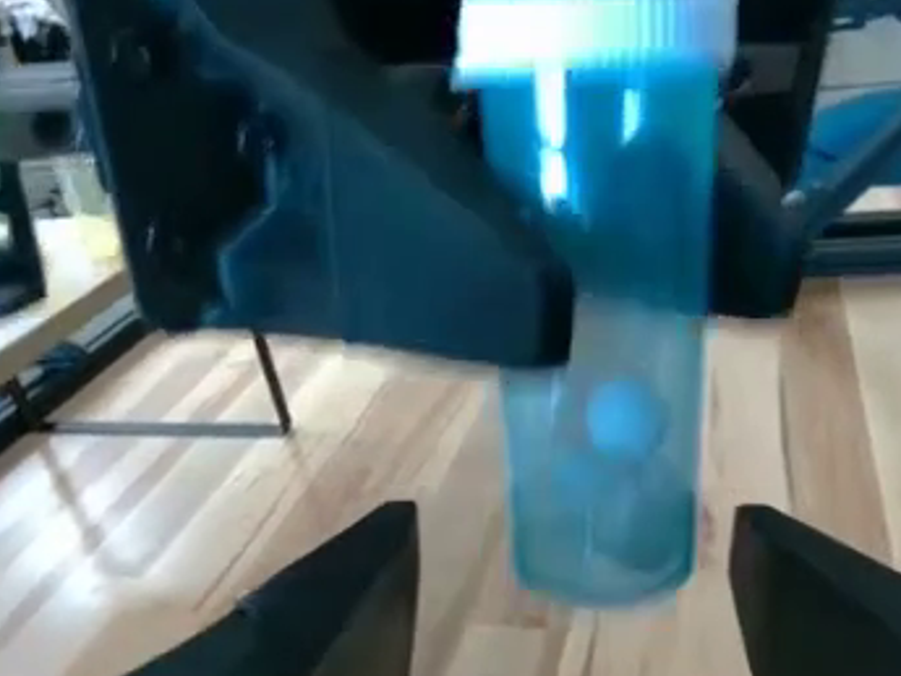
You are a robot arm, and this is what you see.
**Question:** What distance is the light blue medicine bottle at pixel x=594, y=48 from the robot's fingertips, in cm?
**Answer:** Approximately 6.1 centimetres

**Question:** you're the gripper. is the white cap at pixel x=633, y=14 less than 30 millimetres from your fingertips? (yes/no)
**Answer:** No

